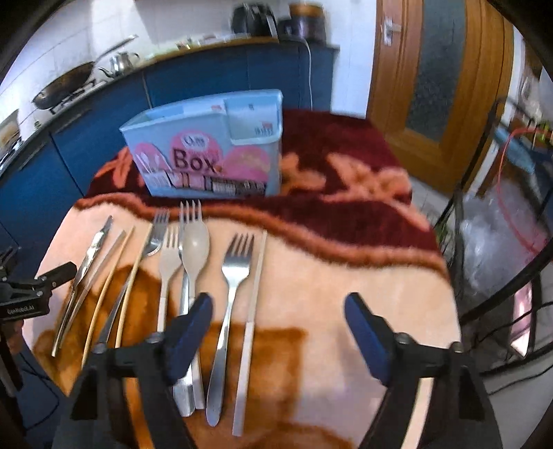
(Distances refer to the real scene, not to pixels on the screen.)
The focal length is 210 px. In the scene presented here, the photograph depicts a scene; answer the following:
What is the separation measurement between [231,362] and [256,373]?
0.021 meters

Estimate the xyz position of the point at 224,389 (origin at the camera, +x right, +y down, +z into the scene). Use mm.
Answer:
(-38, 109, 122)

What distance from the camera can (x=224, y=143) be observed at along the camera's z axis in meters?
0.187

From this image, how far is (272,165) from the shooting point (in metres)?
0.213

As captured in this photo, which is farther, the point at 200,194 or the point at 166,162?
the point at 200,194

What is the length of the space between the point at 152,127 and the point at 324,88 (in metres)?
1.454

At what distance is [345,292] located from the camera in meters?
0.168

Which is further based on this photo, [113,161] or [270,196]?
[113,161]

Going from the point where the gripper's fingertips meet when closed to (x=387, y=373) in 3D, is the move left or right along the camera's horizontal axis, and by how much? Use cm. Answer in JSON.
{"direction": "right", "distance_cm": 3.7}

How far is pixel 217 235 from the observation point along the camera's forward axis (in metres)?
0.206

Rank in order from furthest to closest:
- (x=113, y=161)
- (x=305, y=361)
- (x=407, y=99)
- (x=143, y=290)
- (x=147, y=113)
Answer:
(x=407, y=99)
(x=113, y=161)
(x=147, y=113)
(x=143, y=290)
(x=305, y=361)

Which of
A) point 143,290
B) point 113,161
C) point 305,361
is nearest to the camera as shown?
point 305,361

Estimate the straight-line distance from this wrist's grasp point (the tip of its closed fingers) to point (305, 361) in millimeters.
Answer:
56

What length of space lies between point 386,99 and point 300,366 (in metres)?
1.430

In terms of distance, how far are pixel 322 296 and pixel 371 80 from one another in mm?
1465

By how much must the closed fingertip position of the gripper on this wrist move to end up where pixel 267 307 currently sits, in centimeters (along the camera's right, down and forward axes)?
(-0.9, 1.8, 3.4)

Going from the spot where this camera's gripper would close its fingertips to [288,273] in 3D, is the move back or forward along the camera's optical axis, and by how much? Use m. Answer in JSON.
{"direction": "forward", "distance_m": 0.052}

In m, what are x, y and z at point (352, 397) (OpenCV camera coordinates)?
(0.054, 0.114, 0.115)

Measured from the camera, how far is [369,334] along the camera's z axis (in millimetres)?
75

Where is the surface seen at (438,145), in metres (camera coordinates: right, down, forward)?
(1.009, -0.591, 0.942)

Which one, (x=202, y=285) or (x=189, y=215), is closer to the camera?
(x=202, y=285)

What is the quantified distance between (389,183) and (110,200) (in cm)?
42.0

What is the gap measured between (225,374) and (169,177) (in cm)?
21.9

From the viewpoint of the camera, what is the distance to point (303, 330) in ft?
0.495

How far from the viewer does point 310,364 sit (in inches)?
5.27

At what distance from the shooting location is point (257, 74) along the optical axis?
790mm

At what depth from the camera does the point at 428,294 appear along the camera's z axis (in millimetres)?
160
